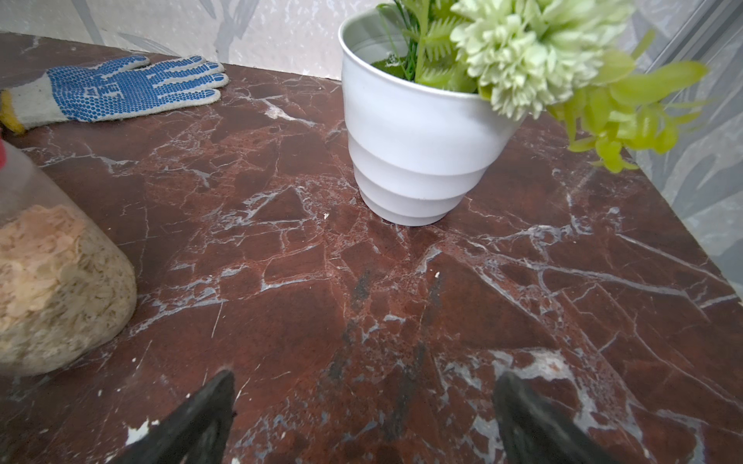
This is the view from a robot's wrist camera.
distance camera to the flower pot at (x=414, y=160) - 158 mm.
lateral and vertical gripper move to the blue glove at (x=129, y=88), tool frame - Left 283 mm, up 94 mm.
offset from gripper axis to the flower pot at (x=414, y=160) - Right 30 mm, up 54 mm.
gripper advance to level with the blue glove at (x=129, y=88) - 288 mm.
